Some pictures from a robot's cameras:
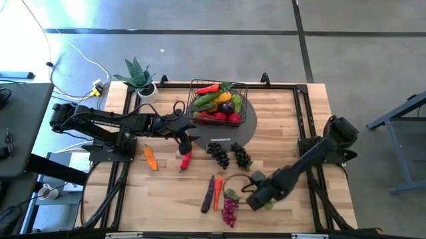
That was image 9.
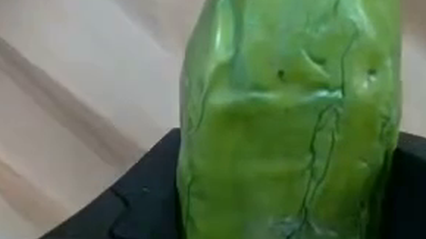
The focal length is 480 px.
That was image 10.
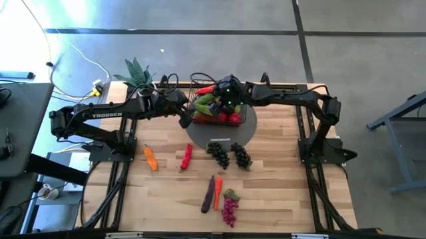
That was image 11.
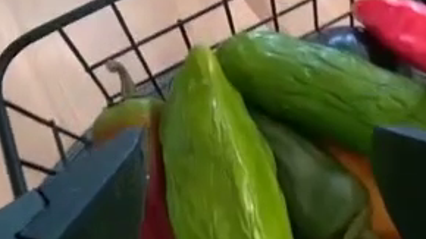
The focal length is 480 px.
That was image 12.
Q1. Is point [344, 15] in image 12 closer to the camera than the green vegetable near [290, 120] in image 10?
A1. no

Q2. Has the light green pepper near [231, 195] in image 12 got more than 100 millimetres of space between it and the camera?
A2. yes

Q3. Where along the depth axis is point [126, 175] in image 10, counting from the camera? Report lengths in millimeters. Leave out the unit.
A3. 79

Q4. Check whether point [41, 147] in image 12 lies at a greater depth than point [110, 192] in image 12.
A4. yes

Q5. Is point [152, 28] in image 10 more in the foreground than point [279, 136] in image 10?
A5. no

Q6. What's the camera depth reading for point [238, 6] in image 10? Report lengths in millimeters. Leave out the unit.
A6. 72

